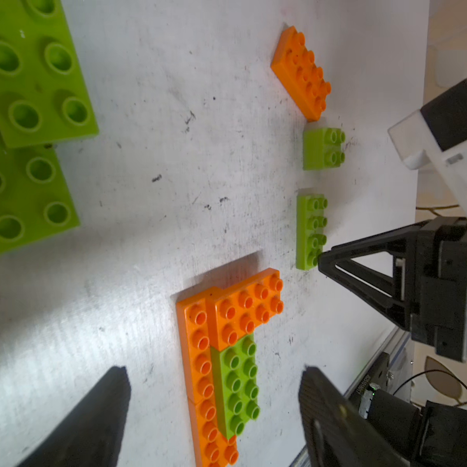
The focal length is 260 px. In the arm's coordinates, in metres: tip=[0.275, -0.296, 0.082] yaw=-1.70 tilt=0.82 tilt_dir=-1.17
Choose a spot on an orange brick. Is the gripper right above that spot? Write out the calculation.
Orange brick: at (301, 72)
Going straight down, the gripper lands at: (134, 323)
Error right in the image ~ 0.124 m
Error up in the image ~ 0.152 m
Image right, in the arm's axes = (cos(yaw), sin(yaw)) = (cos(-1.70), sin(-1.70)) = (-0.129, -0.992)
Image up, in the arm's axes = (-sin(yaw), cos(yaw)) = (0.992, -0.129)
Move = error right * image right + error up * image up = 0.124 * (-0.129, -0.992) + 0.152 * (0.992, -0.129) = (0.135, -0.143) m
Goal = tip + move = (0.275, -0.296) + (0.135, -0.143) = (0.410, -0.439) m
Length of the move = sqrt(0.135**2 + (-0.143)**2) = 0.197 m
Lined up (within 0.02 m)? 0.197 >= 0.02, so no
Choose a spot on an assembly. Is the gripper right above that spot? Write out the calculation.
Assembly: at (227, 355)
Going straight down, the gripper lands at: (134, 323)
Error right in the image ~ 0.051 m
Error up in the image ~ -0.028 m
Image right, in the arm's axes = (cos(yaw), sin(yaw)) = (cos(-1.70), sin(-1.70)) = (-0.129, -0.992)
Image up, in the arm's axes = (-sin(yaw), cos(yaw)) = (0.992, -0.129)
Move = error right * image right + error up * image up = 0.051 * (-0.129, -0.992) + (-0.028) * (0.992, -0.129) = (-0.034, -0.047) m
Goal = tip + move = (0.275, -0.296) + (-0.034, -0.047) = (0.241, -0.343) m
Length of the move = sqrt((-0.034)**2 + (-0.047)**2) = 0.058 m
Lined up (within 0.02 m)? 0.058 >= 0.02, so no
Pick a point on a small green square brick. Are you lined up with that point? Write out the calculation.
Small green square brick: at (324, 148)
Going straight down, the gripper lands at: (134, 323)
Error right in the image ~ 0.157 m
Error up in the image ~ 0.105 m
Image right, in the arm's axes = (cos(yaw), sin(yaw)) = (cos(-1.70), sin(-1.70)) = (-0.129, -0.992)
Image up, in the arm's axes = (-sin(yaw), cos(yaw)) = (0.992, -0.129)
Move = error right * image right + error up * image up = 0.157 * (-0.129, -0.992) + 0.105 * (0.992, -0.129) = (0.084, -0.169) m
Goal = tip + move = (0.275, -0.296) + (0.084, -0.169) = (0.359, -0.465) m
Length of the move = sqrt(0.084**2 + (-0.169)**2) = 0.189 m
Lined up (within 0.02 m)? 0.189 >= 0.02, so no
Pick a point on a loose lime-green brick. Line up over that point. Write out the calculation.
Loose lime-green brick: at (310, 230)
Going straight down, the gripper lands at: (134, 323)
Error right in the image ~ 0.157 m
Error up in the image ~ 0.040 m
Image right, in the arm's axes = (cos(yaw), sin(yaw)) = (cos(-1.70), sin(-1.70)) = (-0.129, -0.992)
Image up, in the arm's axes = (-sin(yaw), cos(yaw)) = (0.992, -0.129)
Move = error right * image right + error up * image up = 0.157 * (-0.129, -0.992) + 0.040 * (0.992, -0.129) = (0.019, -0.161) m
Goal = tip + move = (0.275, -0.296) + (0.019, -0.161) = (0.294, -0.457) m
Length of the move = sqrt(0.019**2 + (-0.161)**2) = 0.162 m
Lined up already (within 0.02 m)? 0.162 >= 0.02, so no
